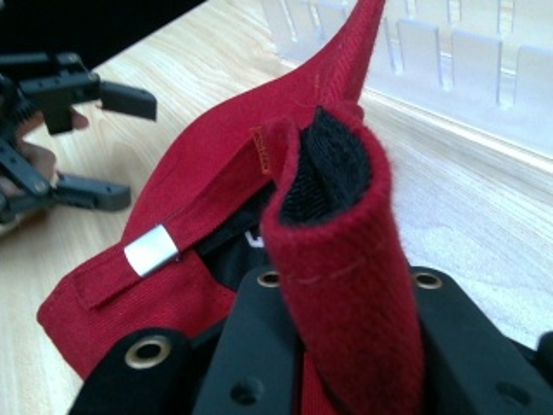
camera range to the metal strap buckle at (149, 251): 219 mm
